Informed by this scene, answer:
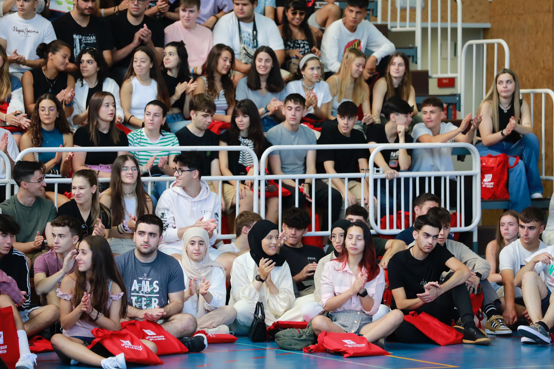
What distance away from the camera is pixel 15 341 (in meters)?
9.09

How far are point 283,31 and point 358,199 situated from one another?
4.58 meters

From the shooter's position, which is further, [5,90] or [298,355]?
[5,90]

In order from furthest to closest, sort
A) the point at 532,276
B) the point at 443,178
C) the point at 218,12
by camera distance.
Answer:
the point at 218,12, the point at 443,178, the point at 532,276

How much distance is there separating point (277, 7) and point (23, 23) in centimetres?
437

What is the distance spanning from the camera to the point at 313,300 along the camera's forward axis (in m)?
12.1

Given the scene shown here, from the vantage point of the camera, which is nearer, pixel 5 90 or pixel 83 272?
pixel 83 272

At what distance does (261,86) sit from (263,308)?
544cm

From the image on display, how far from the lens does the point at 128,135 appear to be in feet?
46.9

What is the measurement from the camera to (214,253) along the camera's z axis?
13102 mm

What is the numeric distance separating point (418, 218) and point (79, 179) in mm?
2719

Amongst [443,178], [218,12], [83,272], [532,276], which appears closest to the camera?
[83,272]

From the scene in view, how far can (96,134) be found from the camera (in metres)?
13.8

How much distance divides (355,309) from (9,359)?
296cm

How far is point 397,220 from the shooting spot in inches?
571

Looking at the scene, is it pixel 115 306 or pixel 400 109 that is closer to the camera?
pixel 115 306

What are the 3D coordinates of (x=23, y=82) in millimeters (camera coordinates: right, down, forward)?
(-2603, -1047, 15195)

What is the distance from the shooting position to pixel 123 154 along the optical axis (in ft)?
41.2

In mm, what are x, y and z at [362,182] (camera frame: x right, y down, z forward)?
(809, -17, 14039)

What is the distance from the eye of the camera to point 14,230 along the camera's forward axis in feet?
34.0

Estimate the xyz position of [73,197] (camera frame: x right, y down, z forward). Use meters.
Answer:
(-1.67, 0.11, 12.17)

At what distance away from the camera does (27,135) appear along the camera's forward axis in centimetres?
1371

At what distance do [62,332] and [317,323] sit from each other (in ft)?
5.97
